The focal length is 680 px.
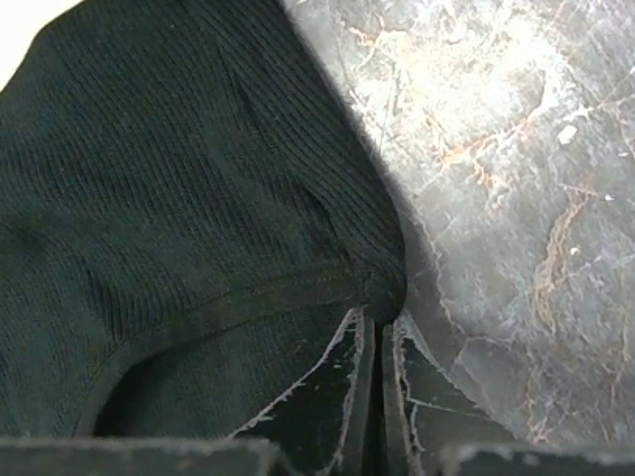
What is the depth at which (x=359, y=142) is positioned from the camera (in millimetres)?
153

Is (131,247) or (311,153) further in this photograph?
(131,247)

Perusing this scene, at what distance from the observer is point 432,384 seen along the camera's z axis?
9.7cm

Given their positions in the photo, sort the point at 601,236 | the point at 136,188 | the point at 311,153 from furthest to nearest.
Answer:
1. the point at 136,188
2. the point at 311,153
3. the point at 601,236

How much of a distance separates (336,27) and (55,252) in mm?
100

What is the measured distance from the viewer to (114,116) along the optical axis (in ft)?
0.590

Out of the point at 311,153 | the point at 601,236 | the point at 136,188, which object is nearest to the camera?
the point at 601,236

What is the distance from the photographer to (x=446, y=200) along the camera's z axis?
0.144 meters

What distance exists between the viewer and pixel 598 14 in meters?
0.126

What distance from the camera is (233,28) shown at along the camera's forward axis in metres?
0.162

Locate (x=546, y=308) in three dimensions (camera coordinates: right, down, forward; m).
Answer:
(0.048, 0.015, 0.136)

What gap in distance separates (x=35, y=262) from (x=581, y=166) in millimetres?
149

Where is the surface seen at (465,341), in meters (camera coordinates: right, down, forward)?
(0.033, 0.023, 0.145)

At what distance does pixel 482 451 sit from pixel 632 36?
115mm

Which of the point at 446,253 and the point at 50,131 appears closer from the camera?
the point at 446,253

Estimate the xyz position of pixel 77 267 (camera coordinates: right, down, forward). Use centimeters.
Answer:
(-6.5, 0.8, 19.0)

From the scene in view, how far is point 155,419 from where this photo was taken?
18.7 cm

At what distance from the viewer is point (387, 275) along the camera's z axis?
14.8 centimetres

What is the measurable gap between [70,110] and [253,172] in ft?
0.191

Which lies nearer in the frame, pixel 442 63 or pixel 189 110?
pixel 442 63

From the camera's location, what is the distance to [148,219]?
0.577 feet

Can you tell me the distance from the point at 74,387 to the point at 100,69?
3.41 inches

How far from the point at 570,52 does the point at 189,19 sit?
9.1cm
